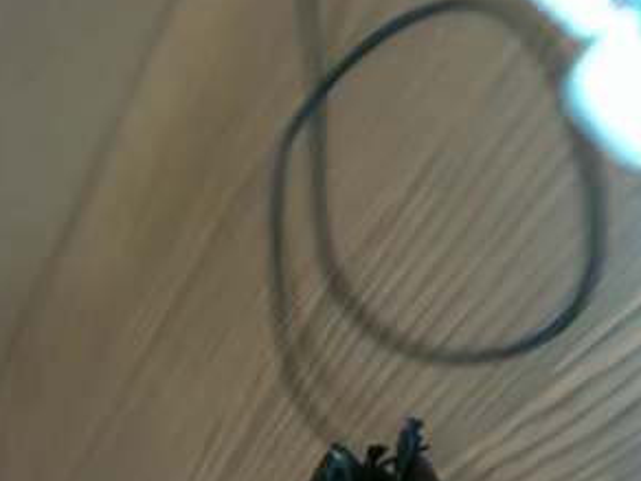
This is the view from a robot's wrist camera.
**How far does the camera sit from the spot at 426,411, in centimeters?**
35.8 centimeters

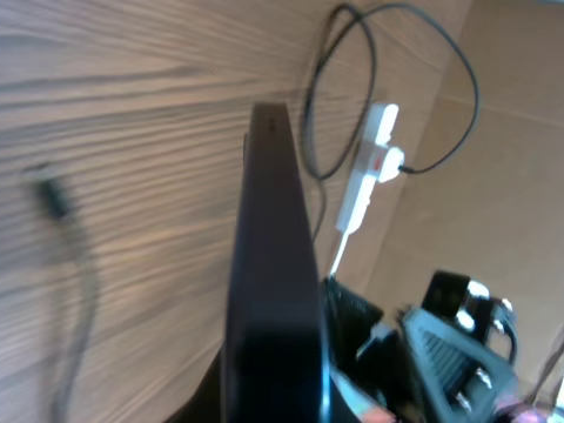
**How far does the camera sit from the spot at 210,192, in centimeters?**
32.0 centimeters

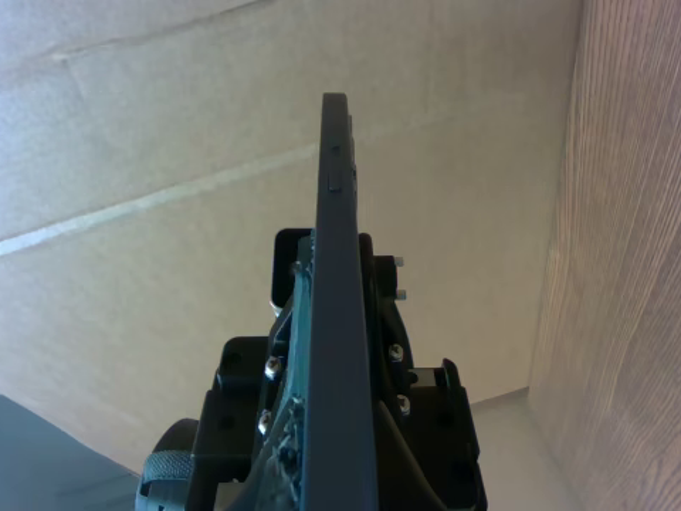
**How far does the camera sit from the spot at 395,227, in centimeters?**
53.2 centimeters

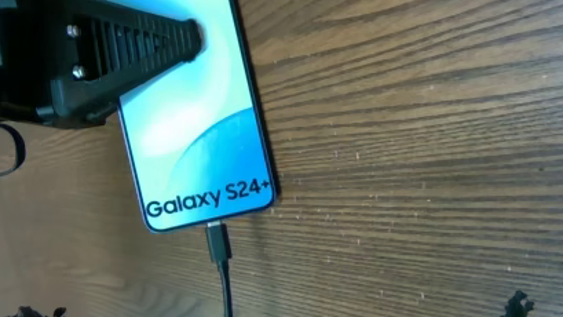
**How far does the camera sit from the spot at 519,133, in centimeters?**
16.1 centimeters

